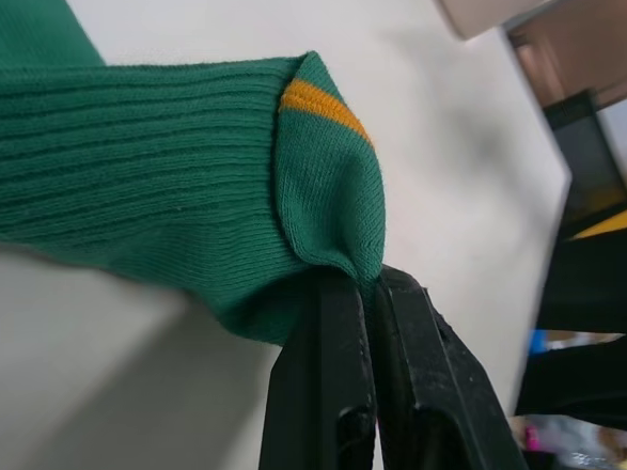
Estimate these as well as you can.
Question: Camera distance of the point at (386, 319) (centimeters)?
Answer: Close to 7.0 centimeters.

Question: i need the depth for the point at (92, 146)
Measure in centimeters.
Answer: Looks like 6.8 centimeters.

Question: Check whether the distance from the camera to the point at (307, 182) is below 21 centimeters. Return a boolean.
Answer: True

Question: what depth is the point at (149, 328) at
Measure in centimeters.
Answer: It's about 9.9 centimeters away.

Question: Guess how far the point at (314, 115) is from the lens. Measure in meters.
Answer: Estimated at 0.090 meters.

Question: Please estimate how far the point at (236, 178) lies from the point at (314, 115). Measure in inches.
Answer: The distance is about 0.9 inches.

